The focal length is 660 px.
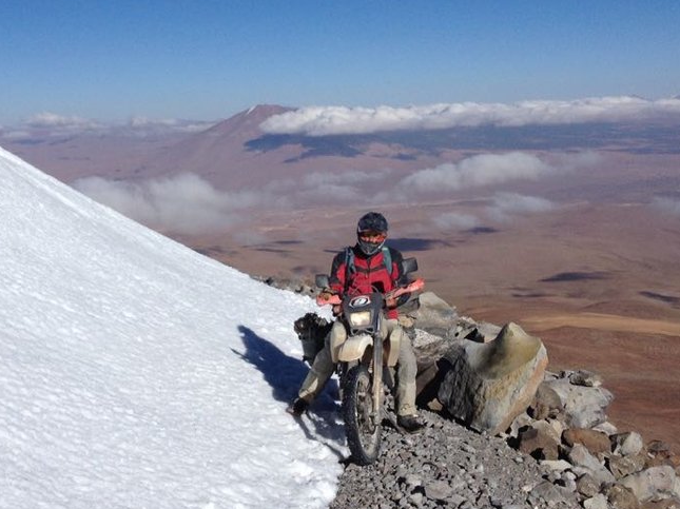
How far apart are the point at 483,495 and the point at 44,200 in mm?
10097

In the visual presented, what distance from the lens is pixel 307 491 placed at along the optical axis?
6.32 m

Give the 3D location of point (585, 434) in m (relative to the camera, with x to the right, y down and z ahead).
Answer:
(2.85, 2.09, 8.40)

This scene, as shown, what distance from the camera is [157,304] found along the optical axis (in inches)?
400

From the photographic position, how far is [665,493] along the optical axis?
776 cm

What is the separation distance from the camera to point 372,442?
6.89 metres

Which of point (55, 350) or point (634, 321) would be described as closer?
point (55, 350)

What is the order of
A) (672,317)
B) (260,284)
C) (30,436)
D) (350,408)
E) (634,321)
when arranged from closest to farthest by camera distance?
1. (30,436)
2. (350,408)
3. (260,284)
4. (634,321)
5. (672,317)

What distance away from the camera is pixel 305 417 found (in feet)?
26.0

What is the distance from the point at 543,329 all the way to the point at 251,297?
26.5 m

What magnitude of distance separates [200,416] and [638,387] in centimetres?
1985

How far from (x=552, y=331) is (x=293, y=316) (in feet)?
81.9

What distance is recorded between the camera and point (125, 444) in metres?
6.05

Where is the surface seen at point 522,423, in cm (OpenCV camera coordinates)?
(209, 194, 825)

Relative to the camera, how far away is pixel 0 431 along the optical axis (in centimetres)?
528

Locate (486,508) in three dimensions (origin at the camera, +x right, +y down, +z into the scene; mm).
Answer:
(1210, 2131, 6029)

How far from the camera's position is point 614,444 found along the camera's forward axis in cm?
902

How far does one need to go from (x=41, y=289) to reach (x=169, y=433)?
3.32m

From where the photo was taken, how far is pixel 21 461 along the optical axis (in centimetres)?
506

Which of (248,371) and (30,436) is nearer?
(30,436)

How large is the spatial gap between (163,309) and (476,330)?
20.0 feet

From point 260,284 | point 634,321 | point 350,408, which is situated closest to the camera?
point 350,408
